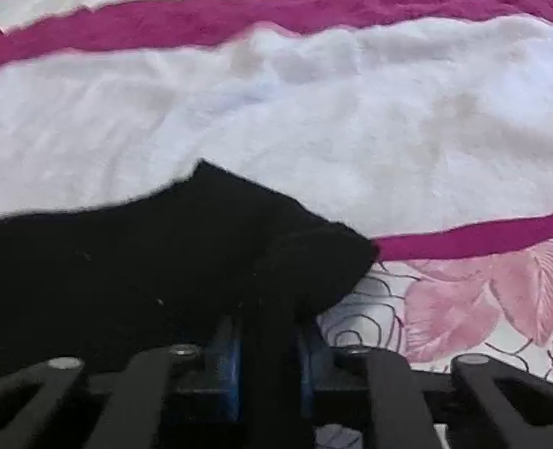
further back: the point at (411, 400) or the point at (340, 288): The point at (340, 288)
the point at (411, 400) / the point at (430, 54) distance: 9.9 inches
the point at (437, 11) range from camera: 14.5 inches
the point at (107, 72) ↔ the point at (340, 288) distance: 10.4 inches
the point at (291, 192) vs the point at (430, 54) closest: The point at (291, 192)
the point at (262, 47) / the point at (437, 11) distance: 5.6 inches
